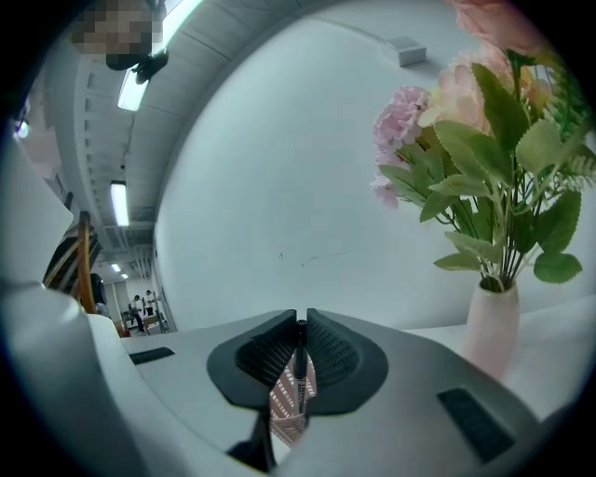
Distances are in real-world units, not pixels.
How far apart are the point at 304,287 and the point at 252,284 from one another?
204 millimetres

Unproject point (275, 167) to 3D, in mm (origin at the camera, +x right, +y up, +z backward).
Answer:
(-71, 202, -371)

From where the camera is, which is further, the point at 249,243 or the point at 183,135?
the point at 183,135

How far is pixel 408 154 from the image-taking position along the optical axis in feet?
0.293

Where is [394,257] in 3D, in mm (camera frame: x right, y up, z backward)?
(175, -36, -233)

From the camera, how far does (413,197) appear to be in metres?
0.113

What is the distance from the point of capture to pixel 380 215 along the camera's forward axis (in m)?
0.244

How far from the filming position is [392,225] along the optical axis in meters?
0.233

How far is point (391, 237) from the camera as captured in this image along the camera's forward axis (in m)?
0.235

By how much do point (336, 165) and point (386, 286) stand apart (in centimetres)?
27.0

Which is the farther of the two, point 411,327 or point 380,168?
point 411,327

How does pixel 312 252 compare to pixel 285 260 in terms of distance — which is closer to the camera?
pixel 312 252

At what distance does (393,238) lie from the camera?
0.765 feet

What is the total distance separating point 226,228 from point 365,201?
487mm

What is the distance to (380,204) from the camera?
24.2 centimetres

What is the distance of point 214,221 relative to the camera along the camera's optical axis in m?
0.565

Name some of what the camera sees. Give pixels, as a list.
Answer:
- thin black marker [300, 359]

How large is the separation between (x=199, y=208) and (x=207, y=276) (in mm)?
365
